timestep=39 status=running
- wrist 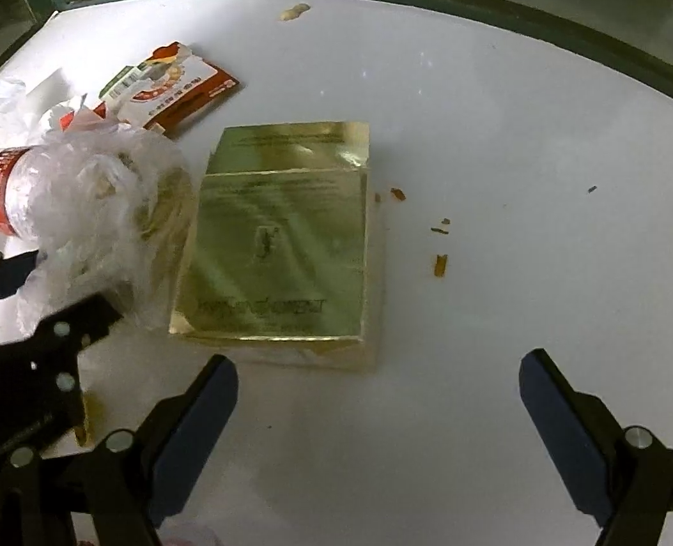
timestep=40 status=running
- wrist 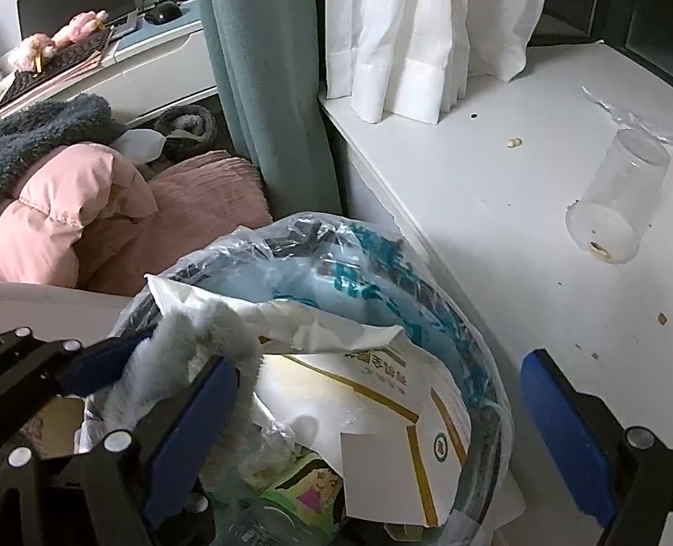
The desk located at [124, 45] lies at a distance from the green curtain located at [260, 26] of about 31 centimeters.
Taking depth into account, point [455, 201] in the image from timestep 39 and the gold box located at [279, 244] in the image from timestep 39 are 9 centimeters apart.
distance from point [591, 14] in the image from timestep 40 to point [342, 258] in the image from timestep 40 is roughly 95 centimeters
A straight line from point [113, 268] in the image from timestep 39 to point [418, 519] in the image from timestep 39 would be 16 centimeters long.
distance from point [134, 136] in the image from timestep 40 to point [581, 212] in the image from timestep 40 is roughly 58 centimeters
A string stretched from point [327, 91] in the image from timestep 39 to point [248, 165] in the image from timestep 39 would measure 10 centimeters.
